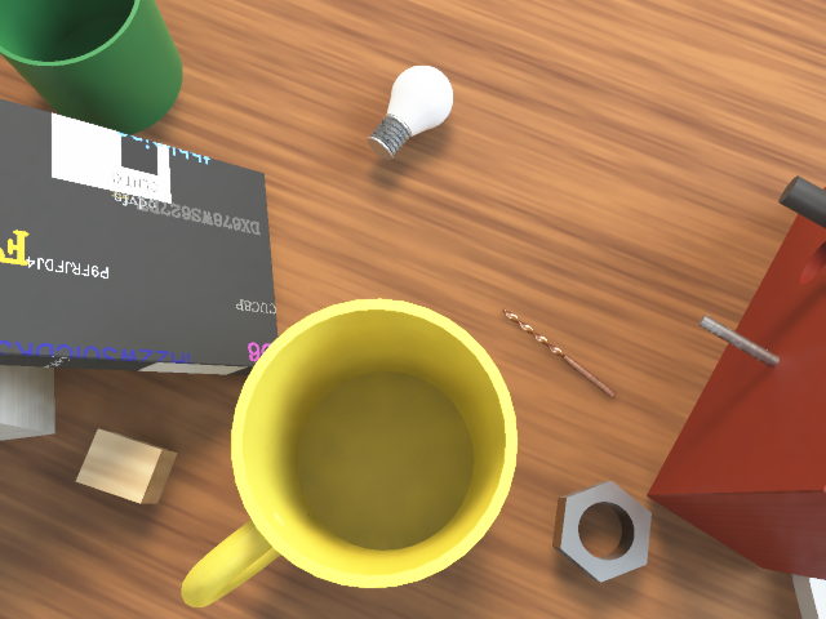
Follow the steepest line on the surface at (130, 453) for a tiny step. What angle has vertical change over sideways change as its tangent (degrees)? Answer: approximately 0 degrees
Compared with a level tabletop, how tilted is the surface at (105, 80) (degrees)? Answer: approximately 89 degrees
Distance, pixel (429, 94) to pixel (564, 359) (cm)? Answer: approximately 12 cm
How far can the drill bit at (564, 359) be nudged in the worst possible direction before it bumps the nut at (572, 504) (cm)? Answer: approximately 3 cm
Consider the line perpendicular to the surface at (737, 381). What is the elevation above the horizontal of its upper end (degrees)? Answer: approximately 0 degrees
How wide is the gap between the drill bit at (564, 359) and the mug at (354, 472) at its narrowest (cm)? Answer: approximately 4 cm
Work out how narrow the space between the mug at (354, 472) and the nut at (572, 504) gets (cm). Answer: approximately 3 cm
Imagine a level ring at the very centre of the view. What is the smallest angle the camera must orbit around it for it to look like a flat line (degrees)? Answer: approximately 76 degrees
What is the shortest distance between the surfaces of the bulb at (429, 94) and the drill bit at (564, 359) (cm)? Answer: approximately 8 cm
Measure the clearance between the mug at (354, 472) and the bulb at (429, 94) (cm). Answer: approximately 9 cm
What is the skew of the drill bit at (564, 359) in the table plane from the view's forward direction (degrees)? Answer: approximately 52 degrees
